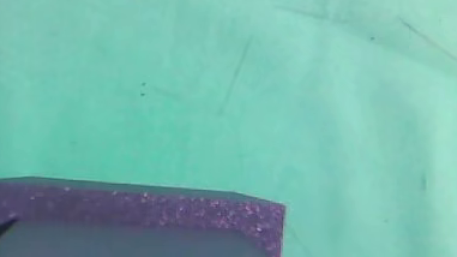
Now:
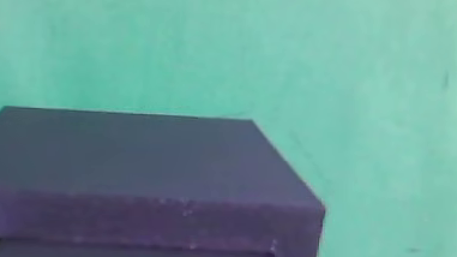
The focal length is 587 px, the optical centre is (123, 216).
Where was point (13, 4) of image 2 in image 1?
[41, 123]
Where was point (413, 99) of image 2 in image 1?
[395, 198]
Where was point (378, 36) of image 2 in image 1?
[360, 145]
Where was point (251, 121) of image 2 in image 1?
hidden
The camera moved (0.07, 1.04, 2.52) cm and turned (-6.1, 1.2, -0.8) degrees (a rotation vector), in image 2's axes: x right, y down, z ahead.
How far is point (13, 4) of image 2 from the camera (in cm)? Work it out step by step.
Match in image 1: (41, 123)
Lens distortion: small
Corrected for the turn = (41, 123) rotated by (6.1, -1.2, 0.8) degrees = (28, 56)
Disparity in y = 56 - 4 = 52 px
Pixels from centre = 56 - 216 = -160 px
Depth = (focal length * move down - pixels from centre * move ahead) / disparity = (587 * 1.04 - (-160) * 2.52) / 52 = (610.48 - (-403.2)) / 52 = 1013.68 / 52 = 19.5 cm
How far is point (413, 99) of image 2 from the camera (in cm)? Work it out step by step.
Match in image 1: (395, 198)
Lens distortion: small
Corrected for the turn = (395, 198) rotated by (6.1, -1.2, 0.8) degrees = (383, 139)
Disparity in y = 139 - 99 = 40 px
Pixels from centre = 139 - 216 = -77 px
Depth = (focal length * move down - pixels from centre * move ahead) / disparity = (587 * 1.04 - (-77) * 2.52) / 40 = (610.48 - (-194.04)) / 40 = 804.52 / 40 = 20.1 cm
